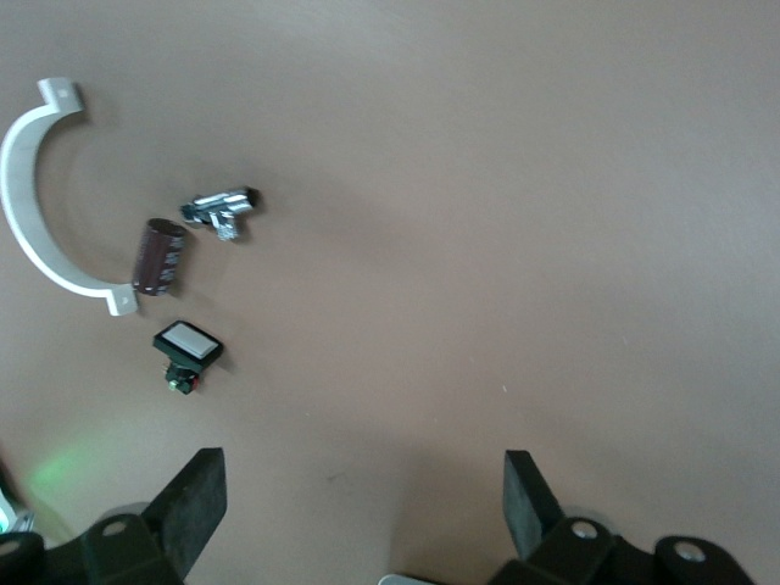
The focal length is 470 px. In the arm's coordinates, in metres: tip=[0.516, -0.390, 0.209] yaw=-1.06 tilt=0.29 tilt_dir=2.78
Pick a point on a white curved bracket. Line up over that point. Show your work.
White curved bracket: at (22, 140)
Where the gripper would land: (442, 303)
Error right in the image ~ -0.356 m
Error up in the image ~ 0.130 m
Image right, in the arm's axes = (cos(yaw), sin(yaw)) = (cos(-1.06), sin(-1.06)) = (0.489, -0.872)
Image up, in the arm's axes = (-sin(yaw), cos(yaw)) = (0.872, 0.489)
Move = error right * image right + error up * image up = -0.356 * (0.489, -0.872) + 0.130 * (0.872, 0.489) = (-0.061, 0.374) m
Target = tip + move = (0.516, -0.390) + (-0.061, 0.374) = (0.455, -0.016) m
Length of the move = sqrt((-0.061)**2 + 0.374**2) = 0.379 m
Lined up already (within 0.02 m)? 0.379 >= 0.02, so no
